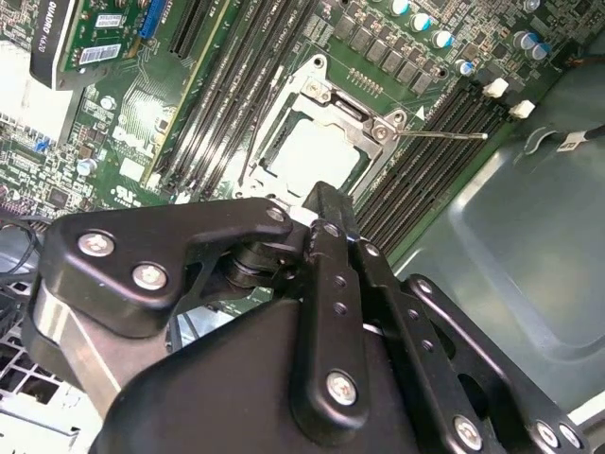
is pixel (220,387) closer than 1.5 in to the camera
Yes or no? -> No.
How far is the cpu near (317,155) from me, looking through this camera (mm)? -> 226 mm.
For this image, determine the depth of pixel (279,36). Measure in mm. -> 201 mm.
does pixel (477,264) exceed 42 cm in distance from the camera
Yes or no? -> No.
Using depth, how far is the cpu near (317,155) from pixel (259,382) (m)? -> 0.18 m.
